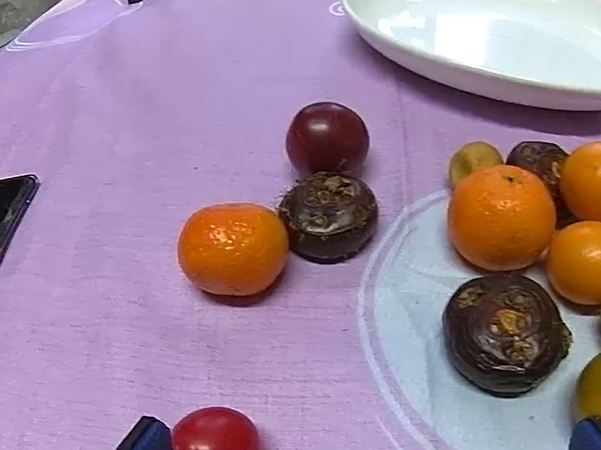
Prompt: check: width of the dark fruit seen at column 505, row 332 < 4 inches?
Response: yes

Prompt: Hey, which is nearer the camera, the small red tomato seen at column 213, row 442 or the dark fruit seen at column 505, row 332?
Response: the small red tomato

